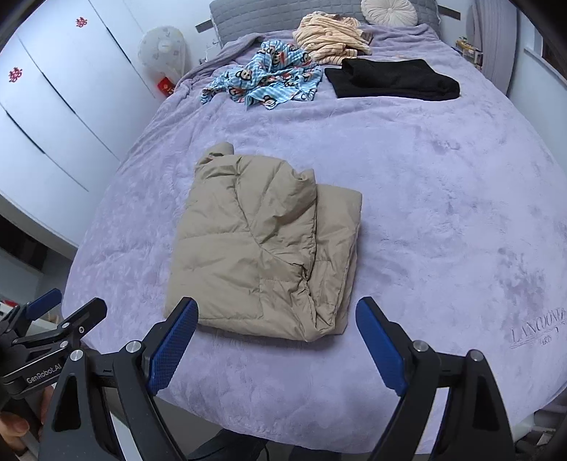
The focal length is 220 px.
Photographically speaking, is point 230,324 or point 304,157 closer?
point 230,324

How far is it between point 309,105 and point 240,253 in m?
0.46

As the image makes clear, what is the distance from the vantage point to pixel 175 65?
137.5 centimetres

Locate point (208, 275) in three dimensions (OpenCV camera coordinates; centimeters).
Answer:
(-10.4, 6.2, 29.6)

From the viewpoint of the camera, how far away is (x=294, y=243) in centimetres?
32.3

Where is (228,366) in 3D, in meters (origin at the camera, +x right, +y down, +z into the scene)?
(-0.081, 0.200, 0.282)

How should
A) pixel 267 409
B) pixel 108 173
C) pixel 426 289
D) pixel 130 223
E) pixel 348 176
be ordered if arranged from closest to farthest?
pixel 267 409 → pixel 426 289 → pixel 348 176 → pixel 130 223 → pixel 108 173

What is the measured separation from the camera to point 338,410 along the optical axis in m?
0.23

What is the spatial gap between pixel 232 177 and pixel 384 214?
0.28 meters

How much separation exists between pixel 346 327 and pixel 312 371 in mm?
79

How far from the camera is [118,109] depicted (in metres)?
1.22

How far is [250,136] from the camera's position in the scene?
537 mm

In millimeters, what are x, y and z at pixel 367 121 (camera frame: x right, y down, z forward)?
(201, -263, 468)

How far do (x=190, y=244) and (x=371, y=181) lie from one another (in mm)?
341

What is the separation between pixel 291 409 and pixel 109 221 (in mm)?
666

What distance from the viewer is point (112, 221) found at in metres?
0.52

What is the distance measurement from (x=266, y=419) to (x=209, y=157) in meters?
0.48

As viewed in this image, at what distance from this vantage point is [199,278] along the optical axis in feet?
0.98

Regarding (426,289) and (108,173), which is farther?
(108,173)

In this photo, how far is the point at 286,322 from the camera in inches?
10.42

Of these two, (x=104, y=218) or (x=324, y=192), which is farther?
(x=104, y=218)

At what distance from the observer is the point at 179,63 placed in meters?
1.39

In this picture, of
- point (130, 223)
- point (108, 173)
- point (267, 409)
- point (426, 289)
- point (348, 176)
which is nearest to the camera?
point (267, 409)
